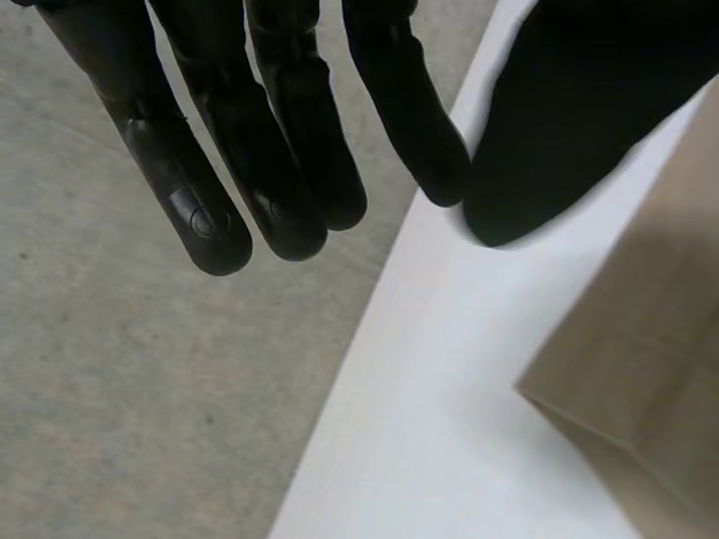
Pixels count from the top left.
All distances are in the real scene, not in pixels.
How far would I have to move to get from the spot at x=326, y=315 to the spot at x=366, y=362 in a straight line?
8.5 cm
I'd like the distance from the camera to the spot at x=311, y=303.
54.8 cm
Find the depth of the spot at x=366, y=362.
48.8 cm
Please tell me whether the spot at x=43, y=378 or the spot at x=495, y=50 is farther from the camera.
The spot at x=495, y=50
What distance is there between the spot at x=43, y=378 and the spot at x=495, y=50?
55.0 cm
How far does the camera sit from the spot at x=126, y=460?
48.9 cm
